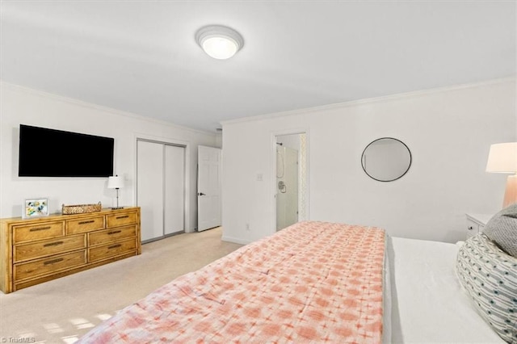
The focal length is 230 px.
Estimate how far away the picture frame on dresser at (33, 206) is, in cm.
281.6
